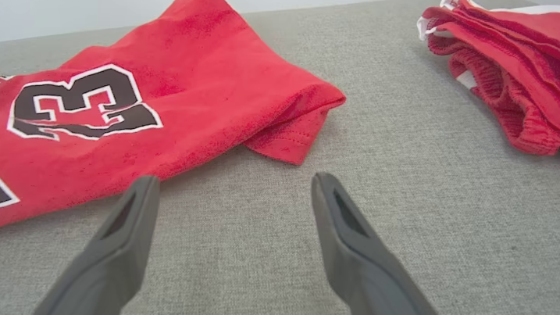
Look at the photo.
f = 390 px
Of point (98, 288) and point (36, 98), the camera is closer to point (98, 288).
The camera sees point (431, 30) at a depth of 283mm.
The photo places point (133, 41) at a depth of 278mm.
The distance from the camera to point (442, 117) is 244mm.
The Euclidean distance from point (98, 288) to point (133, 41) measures 248mm.
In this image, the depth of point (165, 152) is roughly 203mm.
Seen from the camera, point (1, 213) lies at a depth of 172mm.
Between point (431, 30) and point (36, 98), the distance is 278mm.
